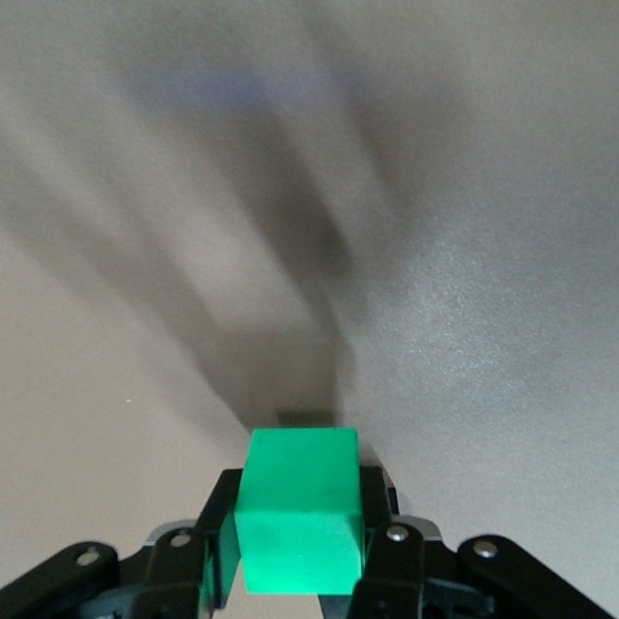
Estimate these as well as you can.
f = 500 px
For a two-finger grasp, how wide is the green cube? Roughly is fine.
=> 3 cm, roughly.
depth from camera for the worktop
Roughly is fine.
=> The camera is 15 cm from the worktop.
